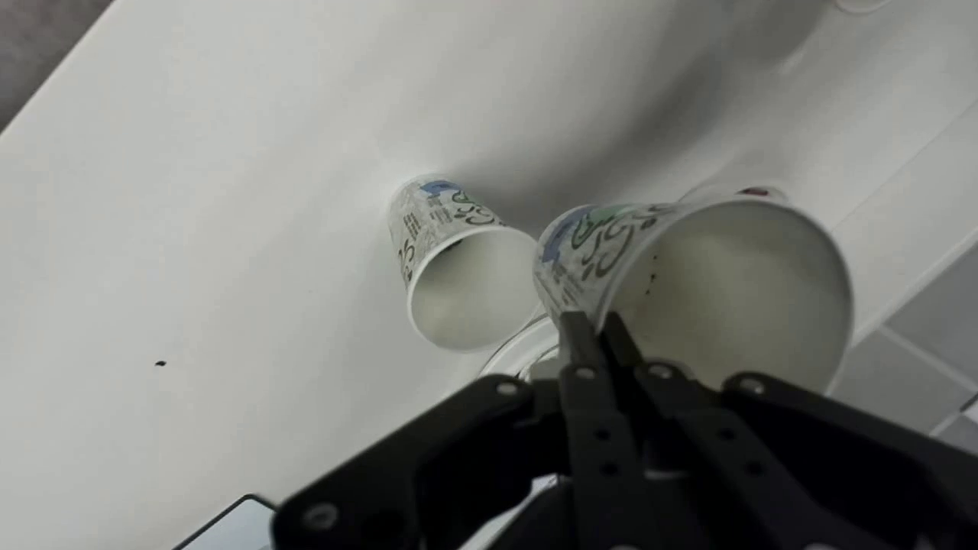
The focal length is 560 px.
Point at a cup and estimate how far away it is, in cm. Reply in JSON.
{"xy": [484, 302], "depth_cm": 41.3}
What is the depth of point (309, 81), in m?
0.337
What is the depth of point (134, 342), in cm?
38.2
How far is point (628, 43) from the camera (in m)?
0.404
